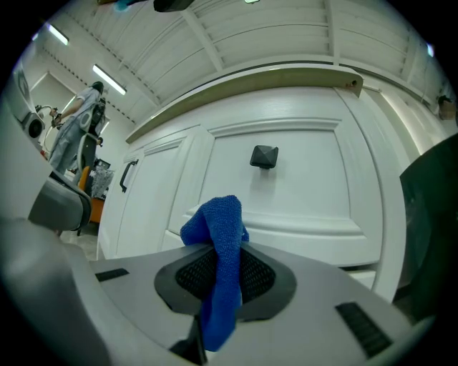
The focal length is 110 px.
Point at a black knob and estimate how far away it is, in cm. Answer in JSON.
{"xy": [263, 155], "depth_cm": 11.9}
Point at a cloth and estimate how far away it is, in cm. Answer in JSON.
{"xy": [219, 276], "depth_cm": 7.7}
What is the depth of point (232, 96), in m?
0.221
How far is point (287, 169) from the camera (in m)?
0.121
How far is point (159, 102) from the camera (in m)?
2.212
